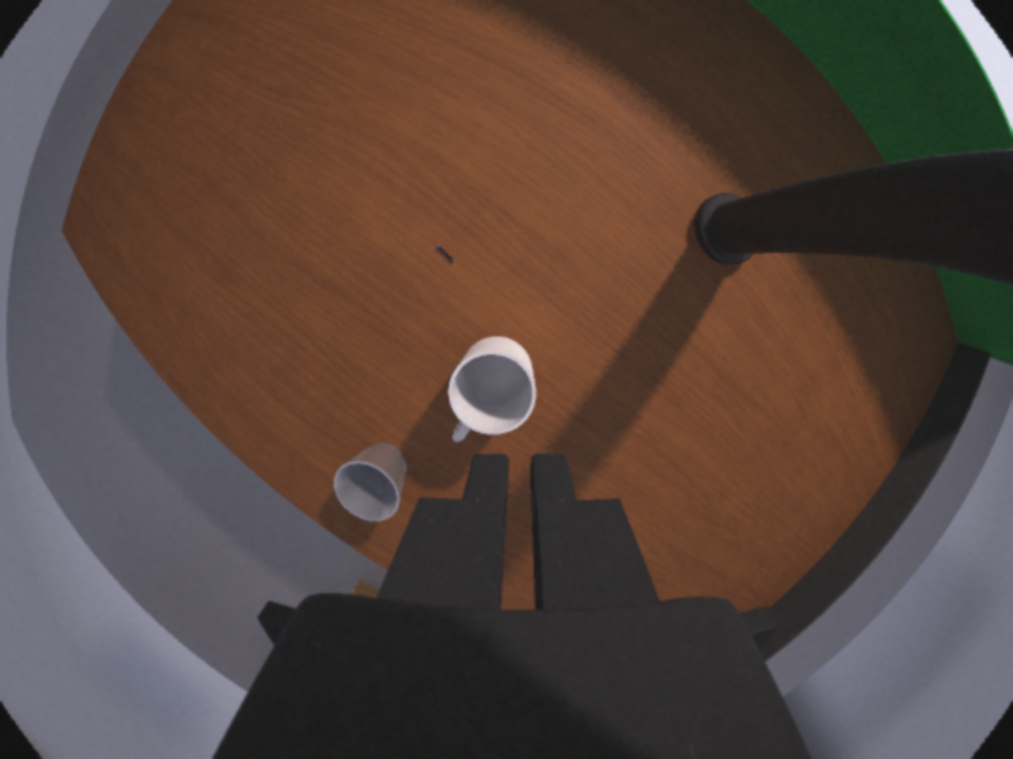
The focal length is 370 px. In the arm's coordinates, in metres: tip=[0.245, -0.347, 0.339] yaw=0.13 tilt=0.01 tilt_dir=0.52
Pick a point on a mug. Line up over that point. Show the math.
Mug: at (493, 388)
Where the gripper would land: (517, 334)
Error right in the image ≈ -0.030 m
Error up in the image ≈ -0.064 m
Image right, in the arm's axes = (cos(yaw), sin(yaw)) = (cos(0.13), sin(0.13)) = (0.992, 0.130)
Image up, in the arm's axes = (-sin(yaw), cos(yaw)) = (-0.130, 0.992)
Move = error right × image right + error up × image up = -0.030 × (0.992, 0.130) + (-0.064) × (-0.130, 0.992) = (-0.021, -0.067) m
Target = tip + move = (0.245, -0.347) + (-0.021, -0.067) = (0.224, -0.414) m
Length of the move = √((-0.021)² + (-0.067)²) = 0.070 m
Lined up already (within 0.02 m)? 0.070 ≥ 0.02, so no
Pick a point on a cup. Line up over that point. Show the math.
Cup: at (371, 484)
Where the gripper would land: (517, 334)
Error right in the image ≈ -0.196 m
Error up in the image ≈ -0.194 m
Image right, in the arm's axes = (cos(yaw), sin(yaw)) = (cos(0.13), sin(0.13)) = (0.992, 0.130)
Image up, in the arm's axes = (-sin(yaw), cos(yaw)) = (-0.130, 0.992)
Move = error right × image right + error up × image up = -0.196 × (0.992, 0.130) + (-0.194) × (-0.130, 0.992) = (-0.169, -0.218) m
Target = tip + move = (0.245, -0.347) + (-0.169, -0.218) = (0.076, -0.565) m
Length of the move = √((-0.169)² + (-0.218)²) = 0.276 m
Lined up already (within 0.02 m)? 0.276 ≥ 0.02, so no
